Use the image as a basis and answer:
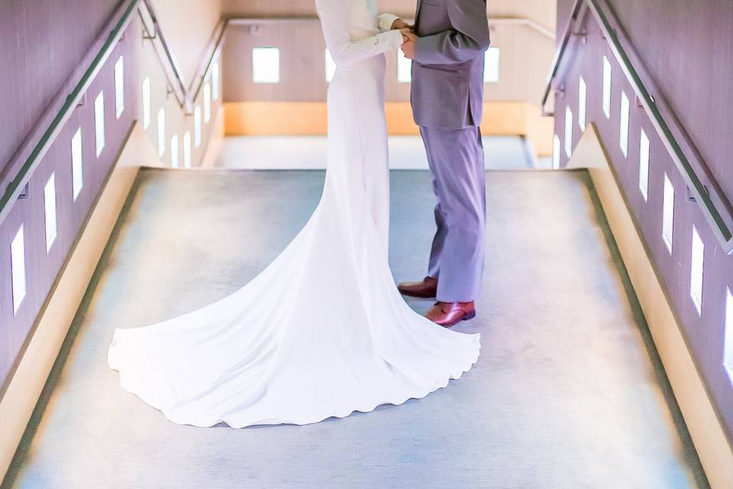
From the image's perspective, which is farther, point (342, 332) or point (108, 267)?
point (108, 267)

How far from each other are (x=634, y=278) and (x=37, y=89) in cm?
269

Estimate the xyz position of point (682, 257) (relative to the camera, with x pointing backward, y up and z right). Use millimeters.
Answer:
(-4367, -49, 1220)

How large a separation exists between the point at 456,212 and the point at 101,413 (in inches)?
66.6

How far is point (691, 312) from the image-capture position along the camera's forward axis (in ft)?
13.8

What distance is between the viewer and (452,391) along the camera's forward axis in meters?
4.31

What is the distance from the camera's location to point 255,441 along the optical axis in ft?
12.9

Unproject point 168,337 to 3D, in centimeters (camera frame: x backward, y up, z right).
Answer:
(-462, -38, -81)

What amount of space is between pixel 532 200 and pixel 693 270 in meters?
1.94

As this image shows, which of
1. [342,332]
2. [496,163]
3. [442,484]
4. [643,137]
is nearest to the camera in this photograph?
[442,484]

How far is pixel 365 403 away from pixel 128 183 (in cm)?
256

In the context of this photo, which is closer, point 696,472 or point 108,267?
point 696,472

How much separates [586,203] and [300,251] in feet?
6.49

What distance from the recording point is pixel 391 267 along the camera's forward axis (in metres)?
5.45

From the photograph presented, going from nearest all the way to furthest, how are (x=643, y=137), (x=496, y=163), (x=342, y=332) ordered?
(x=342, y=332)
(x=643, y=137)
(x=496, y=163)

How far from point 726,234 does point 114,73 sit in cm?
360

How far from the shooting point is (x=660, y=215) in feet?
15.7

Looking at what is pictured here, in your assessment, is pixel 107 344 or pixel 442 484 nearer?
pixel 442 484

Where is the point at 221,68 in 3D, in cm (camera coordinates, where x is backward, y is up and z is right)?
(-1107, 172, -142)

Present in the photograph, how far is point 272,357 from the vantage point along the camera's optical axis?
4359 mm

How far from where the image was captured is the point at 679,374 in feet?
14.0

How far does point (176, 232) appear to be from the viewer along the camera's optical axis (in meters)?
5.77

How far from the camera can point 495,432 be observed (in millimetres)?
4008
